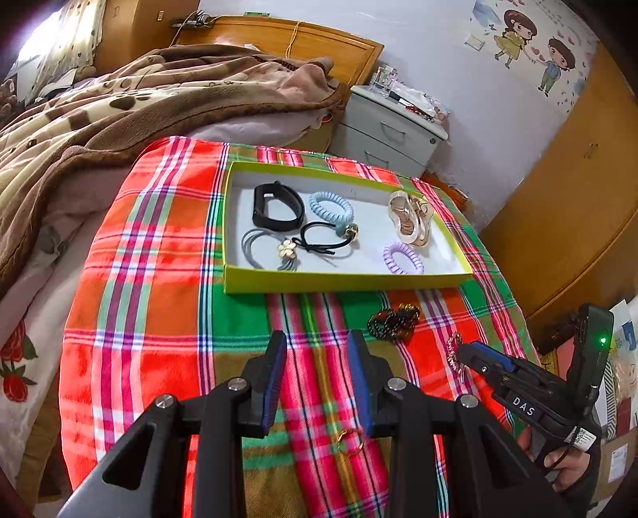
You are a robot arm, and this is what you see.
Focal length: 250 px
nearer to lens (the gold flower at (x=288, y=250) / the round charm at (x=326, y=237)): The gold flower
the spot at (x=290, y=380) distance to camera: 6 in
the spot at (x=497, y=126) vs the spot at (x=461, y=279) depth delta: 24 in
depth to the spot at (x=514, y=346): 10 in
depth to the spot at (x=433, y=110): 32 in
depth reading for the spot at (x=316, y=191): 12 in
the spot at (x=316, y=191) to the spot at (x=433, y=110) dist: 37 in
